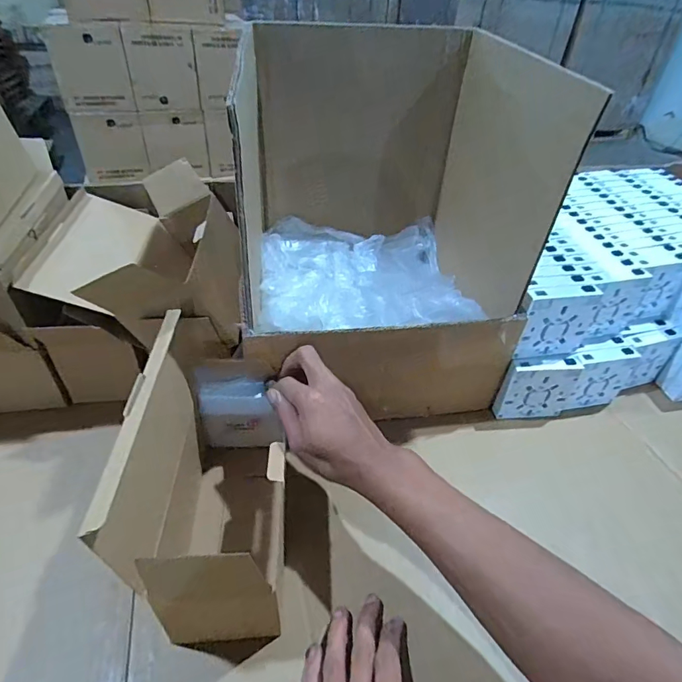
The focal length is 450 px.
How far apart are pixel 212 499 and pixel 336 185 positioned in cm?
46.3

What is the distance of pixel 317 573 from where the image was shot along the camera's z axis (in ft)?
1.360

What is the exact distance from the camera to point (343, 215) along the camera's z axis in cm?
70.7

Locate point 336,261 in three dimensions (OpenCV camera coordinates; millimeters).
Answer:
(-6, -114, 640)

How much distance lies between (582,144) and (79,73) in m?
2.457

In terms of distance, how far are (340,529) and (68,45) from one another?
2.496 meters

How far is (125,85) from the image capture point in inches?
84.55

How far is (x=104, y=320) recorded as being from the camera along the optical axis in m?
0.464

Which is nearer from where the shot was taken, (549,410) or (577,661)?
(577,661)

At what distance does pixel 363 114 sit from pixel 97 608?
2.054ft

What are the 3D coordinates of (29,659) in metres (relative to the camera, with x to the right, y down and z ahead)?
(-0.246, 0.252, 0.353)

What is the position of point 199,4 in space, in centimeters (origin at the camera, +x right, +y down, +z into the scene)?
(-66.3, -157.7, 210.1)

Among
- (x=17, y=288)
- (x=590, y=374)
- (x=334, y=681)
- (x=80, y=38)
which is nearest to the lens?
(x=334, y=681)

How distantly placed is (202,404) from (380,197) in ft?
1.392

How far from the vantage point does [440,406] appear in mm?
560

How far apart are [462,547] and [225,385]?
269 mm

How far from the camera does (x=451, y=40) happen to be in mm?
557

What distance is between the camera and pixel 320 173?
2.125 ft

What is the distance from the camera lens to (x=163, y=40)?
2.087 m

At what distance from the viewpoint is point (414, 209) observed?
2.334ft

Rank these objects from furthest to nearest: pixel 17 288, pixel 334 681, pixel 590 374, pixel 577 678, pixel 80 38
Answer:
pixel 80 38, pixel 590 374, pixel 17 288, pixel 334 681, pixel 577 678

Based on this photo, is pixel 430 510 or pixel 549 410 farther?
pixel 549 410
